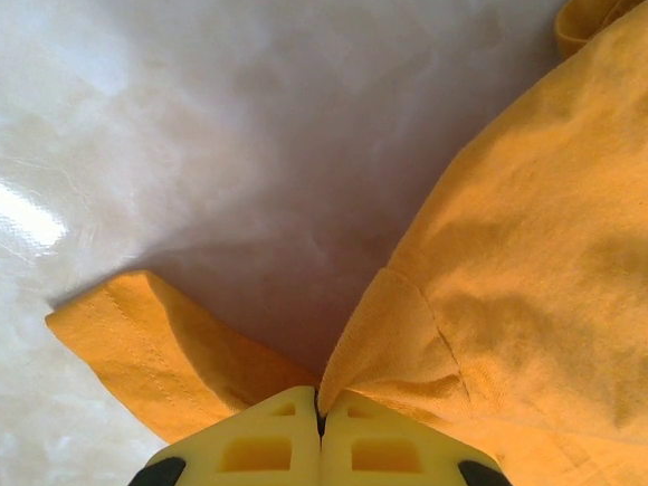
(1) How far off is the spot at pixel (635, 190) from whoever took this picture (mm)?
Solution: 133 mm
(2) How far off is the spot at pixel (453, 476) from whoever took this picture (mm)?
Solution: 60 mm
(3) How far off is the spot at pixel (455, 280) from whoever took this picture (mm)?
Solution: 139 mm
